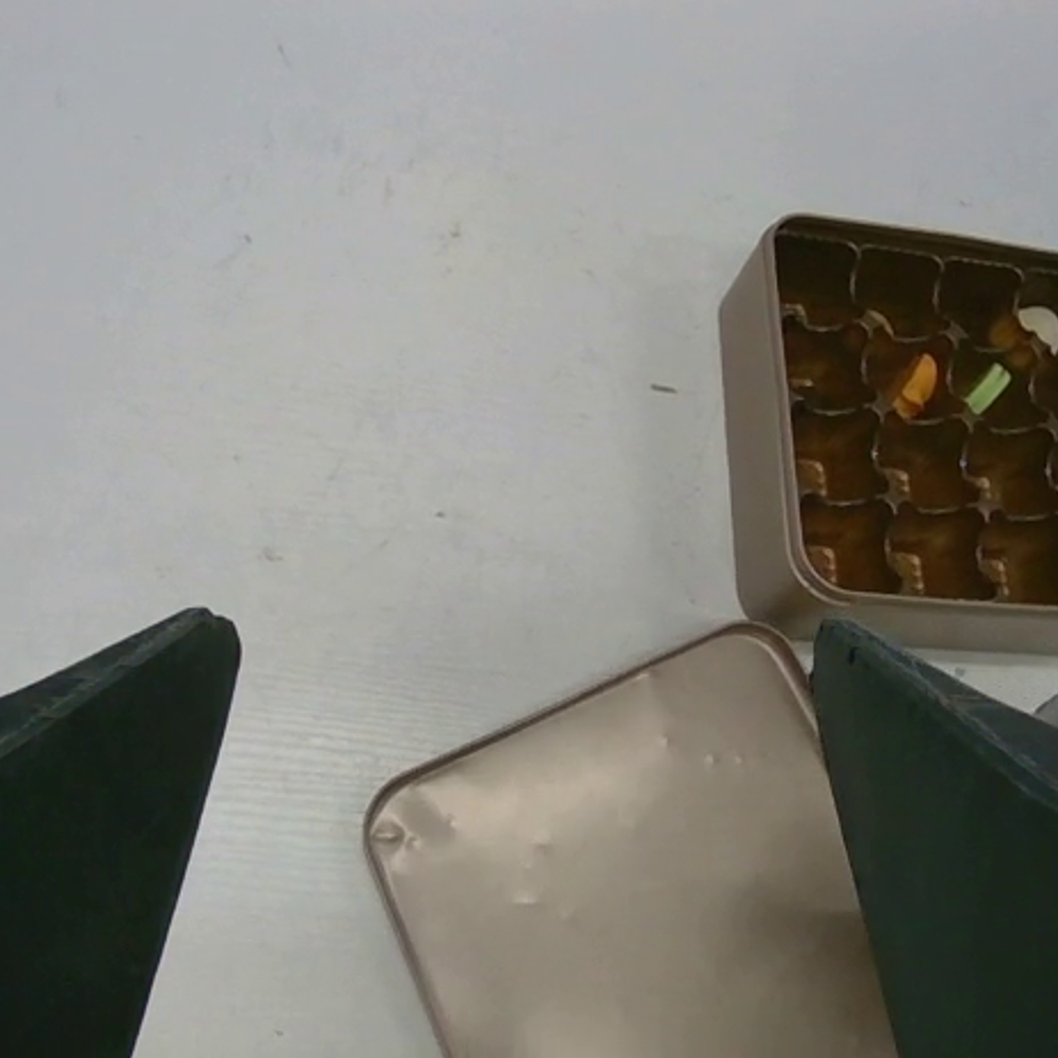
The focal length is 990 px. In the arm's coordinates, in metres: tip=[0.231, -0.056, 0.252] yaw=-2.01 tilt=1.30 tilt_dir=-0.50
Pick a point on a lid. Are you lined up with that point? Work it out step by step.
Lid: at (608, 855)
Going straight down, the gripper lands at: (402, 822)
Error right in the image ≈ 0.080 m
Error up in the image ≈ -0.010 m
Image right, in the arm's axes = (cos(yaw), sin(yaw)) = (cos(-2.01), sin(-2.01)) = (-0.425, -0.905)
Image up, in the arm's axes = (-sin(yaw), cos(yaw)) = (0.905, -0.425)
Move = error right × image right + error up × image up = 0.080 × (-0.425, -0.905) + (-0.010) × (0.905, -0.425) = (-0.043, -0.068) m
Target = tip + move = (0.231, -0.056) + (-0.043, -0.068) = (0.188, -0.124) m
Distance to move = √((-0.043)² + (-0.068)²) = 0.080 m
Lined up (within 0.02 m)? 0.080 ≥ 0.02, so no
